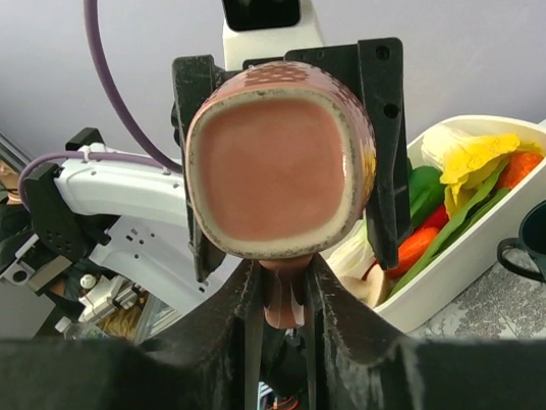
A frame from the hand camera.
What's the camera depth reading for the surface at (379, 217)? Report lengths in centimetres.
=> 18.1
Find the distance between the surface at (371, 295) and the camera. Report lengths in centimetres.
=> 59.0
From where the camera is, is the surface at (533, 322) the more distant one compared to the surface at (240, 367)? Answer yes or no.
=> Yes.
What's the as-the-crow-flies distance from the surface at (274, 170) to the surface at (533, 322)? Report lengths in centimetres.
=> 46.1
